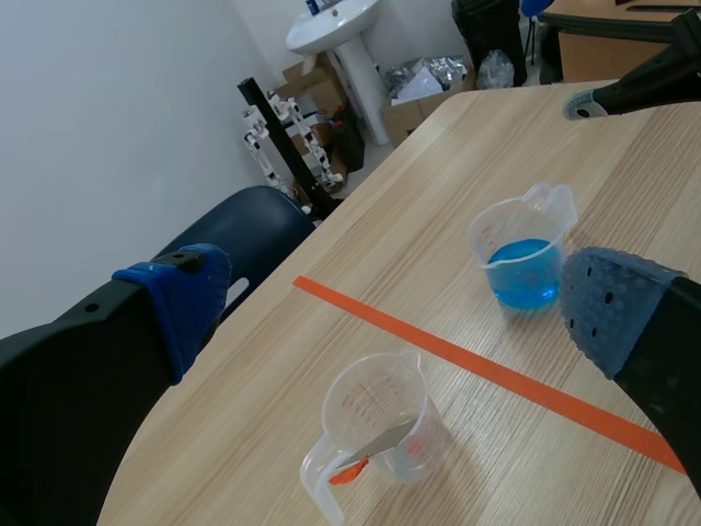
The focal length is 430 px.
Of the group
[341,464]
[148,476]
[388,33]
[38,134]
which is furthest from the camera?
[388,33]

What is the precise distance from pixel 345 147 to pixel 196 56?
85.7cm

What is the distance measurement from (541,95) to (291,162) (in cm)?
145.6

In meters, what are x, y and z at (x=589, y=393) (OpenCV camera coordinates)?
(0.199, 0.104, 0.361)

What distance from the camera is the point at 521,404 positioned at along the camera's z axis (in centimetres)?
38.1

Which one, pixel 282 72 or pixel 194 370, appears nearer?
pixel 194 370

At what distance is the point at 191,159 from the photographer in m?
1.60

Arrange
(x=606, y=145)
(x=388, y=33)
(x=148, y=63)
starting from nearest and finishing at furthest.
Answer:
(x=606, y=145)
(x=148, y=63)
(x=388, y=33)

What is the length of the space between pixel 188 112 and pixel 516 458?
170.9 centimetres

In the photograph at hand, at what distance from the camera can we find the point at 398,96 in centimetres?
224.6

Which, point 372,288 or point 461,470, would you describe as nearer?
point 461,470

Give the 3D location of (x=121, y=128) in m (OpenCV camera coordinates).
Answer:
(-0.733, -0.447, 1.342)

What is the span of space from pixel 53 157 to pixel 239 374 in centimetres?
97.9

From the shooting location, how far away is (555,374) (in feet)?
1.27

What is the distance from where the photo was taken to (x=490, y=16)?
6.614ft

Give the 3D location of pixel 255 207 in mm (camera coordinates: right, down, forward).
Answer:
(-186, -119, 816)

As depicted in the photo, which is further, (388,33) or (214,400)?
(388,33)

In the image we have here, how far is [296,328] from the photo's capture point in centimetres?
58.9

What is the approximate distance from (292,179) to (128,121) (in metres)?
0.93

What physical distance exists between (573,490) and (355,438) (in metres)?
0.17

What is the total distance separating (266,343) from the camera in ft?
1.94

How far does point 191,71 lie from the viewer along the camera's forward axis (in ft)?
5.76

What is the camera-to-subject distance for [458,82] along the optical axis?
2.12 m
